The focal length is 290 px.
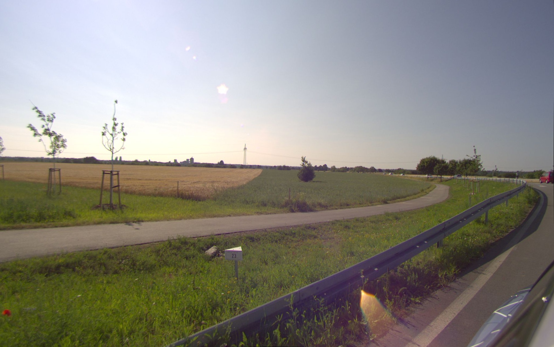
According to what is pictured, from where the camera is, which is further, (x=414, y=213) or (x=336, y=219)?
(x=414, y=213)

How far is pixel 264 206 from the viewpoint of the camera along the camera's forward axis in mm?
16557

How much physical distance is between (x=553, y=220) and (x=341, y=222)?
21.6 feet

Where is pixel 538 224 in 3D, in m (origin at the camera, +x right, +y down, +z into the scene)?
(7.45, 1.47, 8.05)

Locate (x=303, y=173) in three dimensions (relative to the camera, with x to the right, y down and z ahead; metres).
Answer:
(7.76, 0.95, 74.80)

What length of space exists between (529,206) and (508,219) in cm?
510

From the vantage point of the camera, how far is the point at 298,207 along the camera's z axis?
16.5 meters

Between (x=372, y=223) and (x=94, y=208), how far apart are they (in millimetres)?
12647

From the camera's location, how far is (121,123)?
13.9 meters

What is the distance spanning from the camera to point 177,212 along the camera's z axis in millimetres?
12943

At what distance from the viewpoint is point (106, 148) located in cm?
1381

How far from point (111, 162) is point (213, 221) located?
650 centimetres

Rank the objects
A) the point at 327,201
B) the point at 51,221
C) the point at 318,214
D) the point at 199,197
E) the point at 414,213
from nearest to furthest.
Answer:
the point at 51,221
the point at 318,214
the point at 414,213
the point at 199,197
the point at 327,201

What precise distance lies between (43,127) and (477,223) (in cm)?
2440

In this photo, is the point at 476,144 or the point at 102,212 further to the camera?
the point at 476,144

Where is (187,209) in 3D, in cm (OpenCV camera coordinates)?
(-421, 184, 1406)

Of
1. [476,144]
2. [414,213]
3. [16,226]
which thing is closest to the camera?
[16,226]

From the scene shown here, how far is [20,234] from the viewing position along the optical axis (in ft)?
25.1

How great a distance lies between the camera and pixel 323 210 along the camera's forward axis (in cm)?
1715

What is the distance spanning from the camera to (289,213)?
48.7 ft

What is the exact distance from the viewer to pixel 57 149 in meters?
20.1

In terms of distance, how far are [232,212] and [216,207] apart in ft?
5.28

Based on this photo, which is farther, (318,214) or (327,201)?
(327,201)
